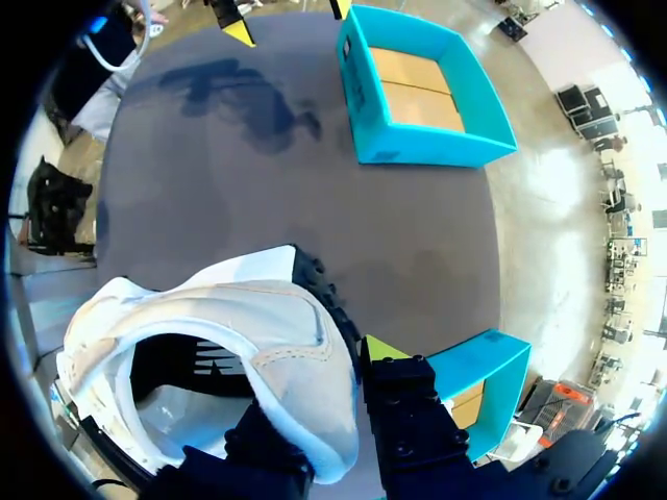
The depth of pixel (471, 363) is 13.7 inches.
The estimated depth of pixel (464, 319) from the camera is 17.1 inches.
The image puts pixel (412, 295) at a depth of 15.9 inches.
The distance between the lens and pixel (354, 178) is 14.8 inches.
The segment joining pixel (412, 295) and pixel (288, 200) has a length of 11.2 inches.
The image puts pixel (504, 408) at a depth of 14.3 inches.
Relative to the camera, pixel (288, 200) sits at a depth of 13.8 inches.
